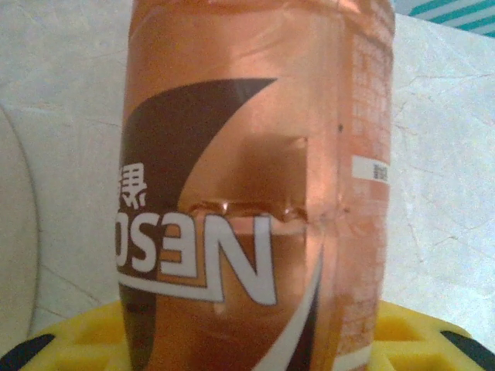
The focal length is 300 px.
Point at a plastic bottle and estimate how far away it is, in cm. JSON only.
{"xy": [255, 154], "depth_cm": 5.4}
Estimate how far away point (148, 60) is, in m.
0.063
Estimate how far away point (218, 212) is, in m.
0.054
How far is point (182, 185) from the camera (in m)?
0.056
